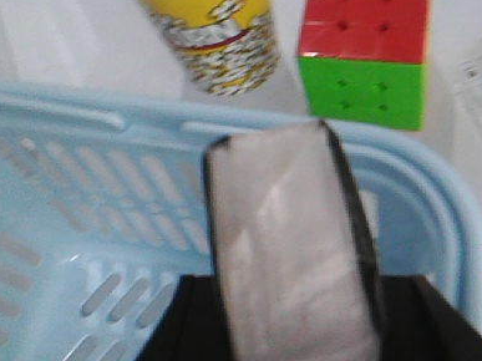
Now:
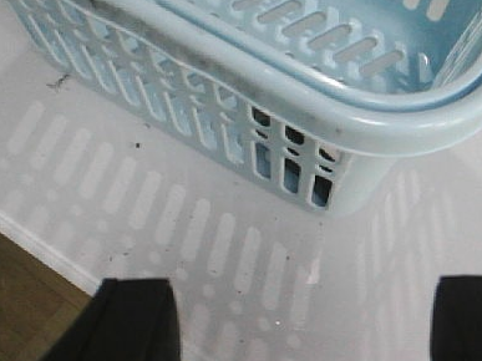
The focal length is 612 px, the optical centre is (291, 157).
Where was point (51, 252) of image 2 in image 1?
out of view
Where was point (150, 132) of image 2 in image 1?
out of view
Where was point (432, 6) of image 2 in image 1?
hidden
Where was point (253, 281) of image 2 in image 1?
out of view
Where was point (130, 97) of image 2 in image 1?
out of view
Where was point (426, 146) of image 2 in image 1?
out of view
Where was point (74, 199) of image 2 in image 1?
out of view
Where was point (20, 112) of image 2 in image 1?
out of view
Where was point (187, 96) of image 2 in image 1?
out of view
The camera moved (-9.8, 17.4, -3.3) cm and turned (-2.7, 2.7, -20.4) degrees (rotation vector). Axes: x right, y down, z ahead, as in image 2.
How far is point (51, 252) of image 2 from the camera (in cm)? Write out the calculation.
In image 1: out of view, so can't triangulate
Depth by eye ≈ 37.8 cm
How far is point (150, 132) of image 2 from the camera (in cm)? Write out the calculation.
In image 1: out of view, so can't triangulate
Depth by eye ≈ 41.8 cm
